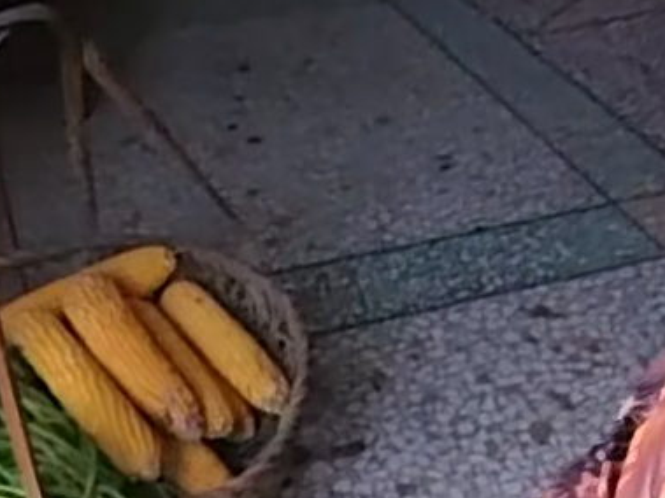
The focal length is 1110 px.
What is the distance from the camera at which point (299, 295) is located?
57.37 inches

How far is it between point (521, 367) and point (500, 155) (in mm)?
567

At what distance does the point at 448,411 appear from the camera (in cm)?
125.8

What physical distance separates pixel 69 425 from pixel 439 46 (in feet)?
4.58

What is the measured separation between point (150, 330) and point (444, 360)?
1.278ft

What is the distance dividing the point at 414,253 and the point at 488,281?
118mm

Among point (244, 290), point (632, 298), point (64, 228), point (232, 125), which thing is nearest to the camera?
point (244, 290)

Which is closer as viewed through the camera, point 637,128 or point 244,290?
point 244,290

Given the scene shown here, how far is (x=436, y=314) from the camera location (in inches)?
56.38

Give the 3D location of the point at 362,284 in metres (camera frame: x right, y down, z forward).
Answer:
(0.040, 0.049, 1.484)

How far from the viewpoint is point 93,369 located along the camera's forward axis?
3.523ft

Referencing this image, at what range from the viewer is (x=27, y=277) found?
123.6 centimetres

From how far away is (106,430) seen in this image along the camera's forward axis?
1.05m

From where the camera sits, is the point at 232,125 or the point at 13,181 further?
the point at 232,125

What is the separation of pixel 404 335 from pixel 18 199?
59.6cm

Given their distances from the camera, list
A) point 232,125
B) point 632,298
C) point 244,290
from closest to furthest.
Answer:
1. point 244,290
2. point 632,298
3. point 232,125

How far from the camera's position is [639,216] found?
1.68 metres

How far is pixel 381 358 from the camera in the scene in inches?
53.27

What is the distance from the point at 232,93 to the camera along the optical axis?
194.9cm

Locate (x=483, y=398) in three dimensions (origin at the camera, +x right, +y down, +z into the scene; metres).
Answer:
(0.176, 0.175, 1.278)

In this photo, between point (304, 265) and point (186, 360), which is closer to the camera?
point (186, 360)

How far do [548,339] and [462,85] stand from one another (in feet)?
2.62

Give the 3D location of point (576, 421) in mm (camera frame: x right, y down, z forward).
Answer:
(277, 196, 1240)
